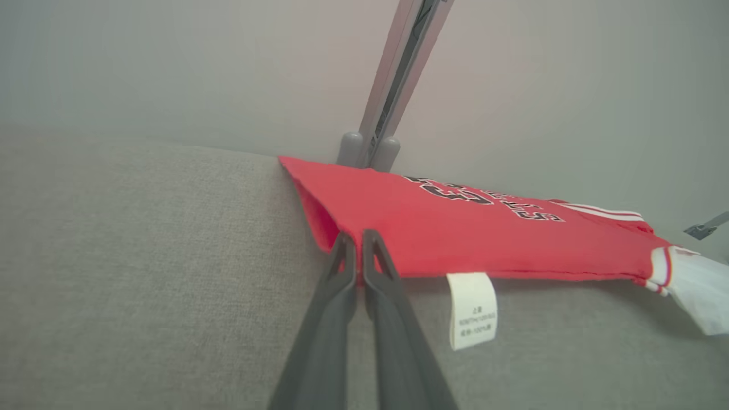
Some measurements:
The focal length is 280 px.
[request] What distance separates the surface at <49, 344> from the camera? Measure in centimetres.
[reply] 12.4 cm.
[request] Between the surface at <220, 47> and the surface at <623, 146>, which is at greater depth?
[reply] The surface at <623, 146>.
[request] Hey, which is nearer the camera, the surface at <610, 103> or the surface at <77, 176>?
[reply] The surface at <77, 176>.
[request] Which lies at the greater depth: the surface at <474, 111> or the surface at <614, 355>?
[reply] The surface at <474, 111>.
